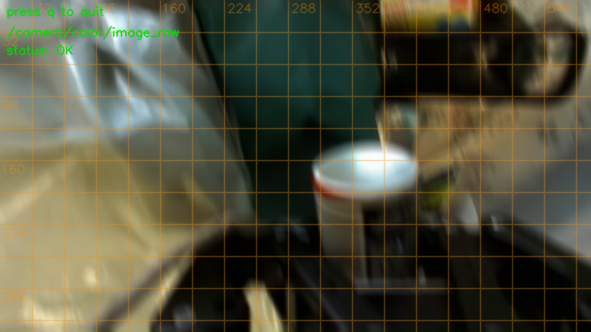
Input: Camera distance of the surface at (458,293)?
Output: Roughly 82 mm.
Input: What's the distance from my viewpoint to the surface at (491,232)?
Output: Roughly 116 mm.
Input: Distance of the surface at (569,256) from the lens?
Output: Roughly 103 mm.
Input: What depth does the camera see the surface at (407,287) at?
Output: Roughly 95 mm.
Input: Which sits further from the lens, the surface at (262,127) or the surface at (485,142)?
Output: The surface at (485,142).
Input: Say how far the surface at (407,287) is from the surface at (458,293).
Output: Roughly 16 mm.
